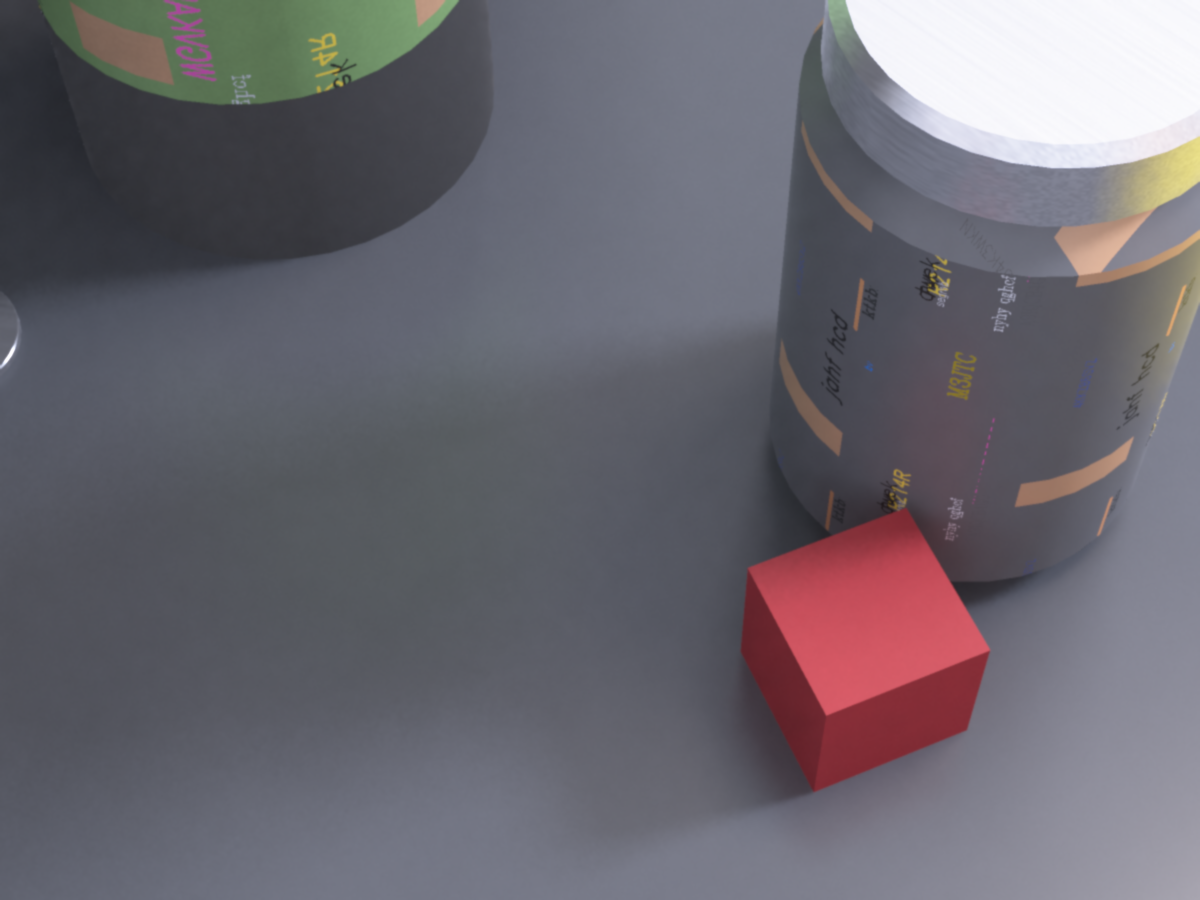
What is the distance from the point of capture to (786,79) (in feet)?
1.322

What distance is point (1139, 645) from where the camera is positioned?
33.8cm

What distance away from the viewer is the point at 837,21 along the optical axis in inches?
10.71

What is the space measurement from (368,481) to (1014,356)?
11.6cm

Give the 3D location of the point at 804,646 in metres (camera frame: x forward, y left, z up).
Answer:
(0.310, -0.029, -0.028)

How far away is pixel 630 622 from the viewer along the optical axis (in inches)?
13.44

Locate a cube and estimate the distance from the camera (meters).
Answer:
(861, 648), 0.309 meters

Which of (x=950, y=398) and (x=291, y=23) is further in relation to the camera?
(x=291, y=23)

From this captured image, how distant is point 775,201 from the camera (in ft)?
1.270

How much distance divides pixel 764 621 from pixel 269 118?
0.115 meters

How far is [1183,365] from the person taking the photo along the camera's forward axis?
367mm

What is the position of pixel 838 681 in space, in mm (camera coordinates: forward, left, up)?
(306, -33, -32)

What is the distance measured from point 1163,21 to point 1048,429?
61 millimetres

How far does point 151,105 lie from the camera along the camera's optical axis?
35.3cm

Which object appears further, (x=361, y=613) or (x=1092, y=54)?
(x=361, y=613)

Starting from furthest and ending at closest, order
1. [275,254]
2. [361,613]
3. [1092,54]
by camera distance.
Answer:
[275,254] → [361,613] → [1092,54]

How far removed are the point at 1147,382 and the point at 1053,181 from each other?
0.054m

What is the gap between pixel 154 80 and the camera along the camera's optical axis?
34.7 centimetres
